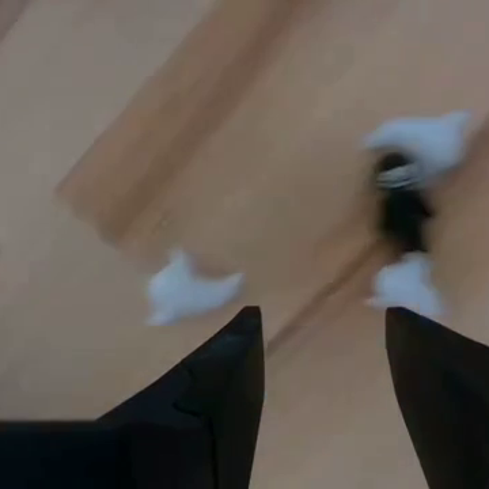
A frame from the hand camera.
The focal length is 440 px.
The lateral move that lines the hand up with the black trinket at <401, 216> is 26mm to the right.
Lining my fingers up with the white trinket at <188, 288> takes a sideways move of 46mm to the left.
Only counting the approach direction, the white trinket at <188, 288> is forward of the fingertip plane by 42mm.
